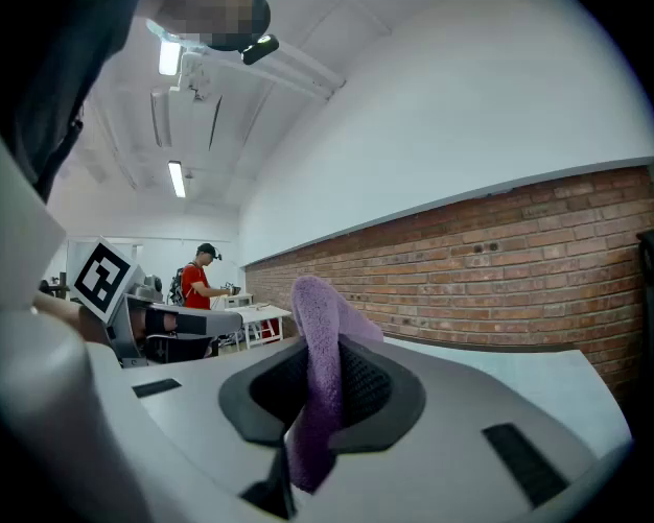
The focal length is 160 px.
<question>Is it the case that pixel column 290, row 284 is closer to the camera than pixel column 202, row 316? Yes or no?</question>
<answer>no</answer>
<question>Taking 150 mm as the threshold, is pixel column 342, row 352 beyond it from the camera? Yes or no?</question>
<answer>no</answer>
<question>Which is closer to the camera if you compare pixel column 276, row 298 and pixel column 334, row 310?</question>
<answer>pixel column 334, row 310</answer>
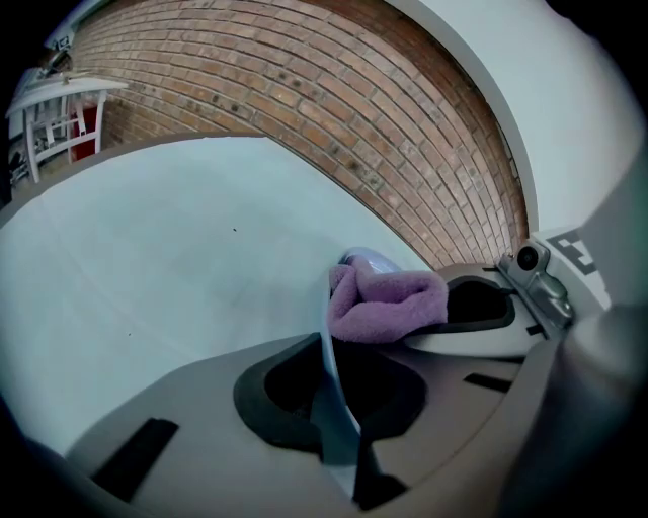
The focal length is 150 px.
<question>Is it the case that pixel column 332, row 193 is closer to the camera than pixel column 446, row 256? Yes or no?</question>
<answer>yes</answer>
<question>Taking 200 mm as the threshold, is pixel column 355, row 176 beyond it from the camera? Yes or no?</question>
<answer>yes</answer>
<question>Which is closer to the camera if you compare pixel column 418, row 140 and pixel column 430, row 332?</question>
<answer>pixel column 430, row 332</answer>
